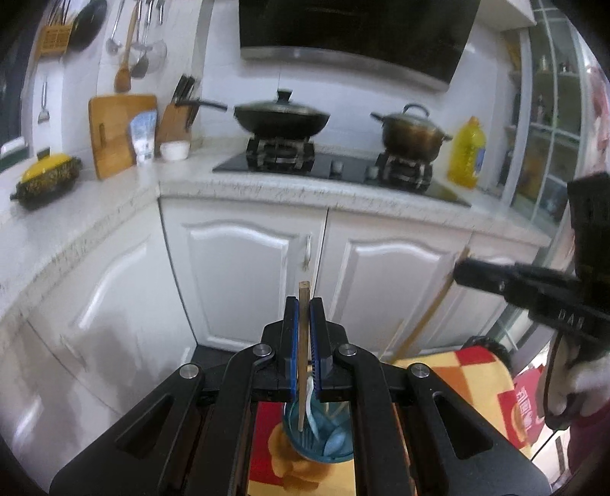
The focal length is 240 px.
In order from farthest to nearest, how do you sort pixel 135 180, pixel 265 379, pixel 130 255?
pixel 135 180, pixel 130 255, pixel 265 379

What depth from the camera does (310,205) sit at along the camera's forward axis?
54.3cm

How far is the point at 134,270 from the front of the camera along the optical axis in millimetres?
467

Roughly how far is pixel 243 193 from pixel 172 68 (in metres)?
0.800

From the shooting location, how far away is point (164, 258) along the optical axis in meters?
0.615

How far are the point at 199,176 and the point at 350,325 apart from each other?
2.156 feet

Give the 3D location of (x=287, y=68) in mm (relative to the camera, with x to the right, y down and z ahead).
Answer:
(-63, -792, 807)

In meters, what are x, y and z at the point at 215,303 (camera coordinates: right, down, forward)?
(-0.290, 0.180, 0.742)

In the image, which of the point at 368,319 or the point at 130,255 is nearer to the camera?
the point at 130,255

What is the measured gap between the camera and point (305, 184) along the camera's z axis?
0.521 metres

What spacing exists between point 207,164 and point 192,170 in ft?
0.250

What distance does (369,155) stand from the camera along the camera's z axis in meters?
0.998

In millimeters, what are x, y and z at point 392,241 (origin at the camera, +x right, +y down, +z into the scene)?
(243, -22, 595)

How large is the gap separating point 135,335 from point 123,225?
0.926ft

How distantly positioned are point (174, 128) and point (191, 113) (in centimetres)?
9.0

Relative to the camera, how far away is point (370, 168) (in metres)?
0.603

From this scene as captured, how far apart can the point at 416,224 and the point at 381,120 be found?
41.3 centimetres

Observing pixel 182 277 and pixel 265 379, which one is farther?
pixel 182 277

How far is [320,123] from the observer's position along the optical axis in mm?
669

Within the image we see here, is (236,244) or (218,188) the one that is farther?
(236,244)

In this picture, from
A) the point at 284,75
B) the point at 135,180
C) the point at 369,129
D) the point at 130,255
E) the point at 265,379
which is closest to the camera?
the point at 265,379

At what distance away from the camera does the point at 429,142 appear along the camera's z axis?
0.643 meters

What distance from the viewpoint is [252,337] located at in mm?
833
